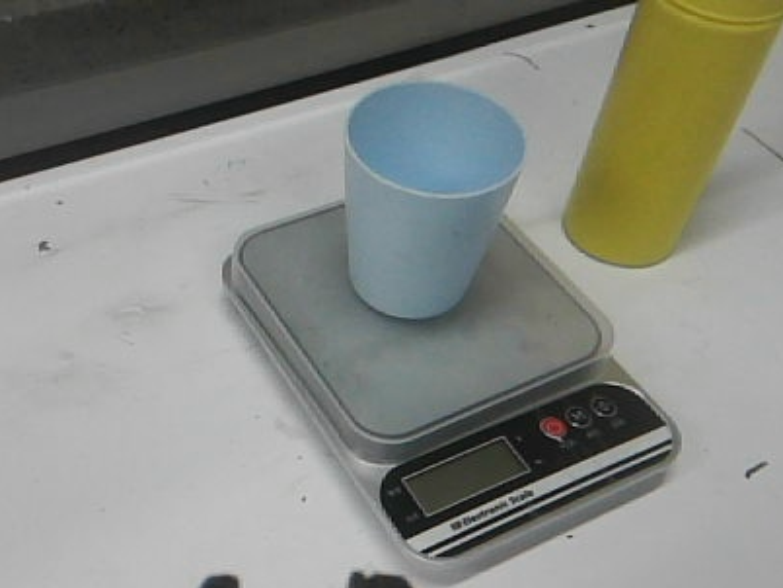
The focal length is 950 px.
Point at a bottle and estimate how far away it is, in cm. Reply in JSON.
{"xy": [694, 53], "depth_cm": 42.9}
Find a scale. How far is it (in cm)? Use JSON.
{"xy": [487, 423], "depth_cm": 42.6}
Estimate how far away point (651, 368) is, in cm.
48.4
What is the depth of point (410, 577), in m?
0.403
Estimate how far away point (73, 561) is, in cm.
39.8
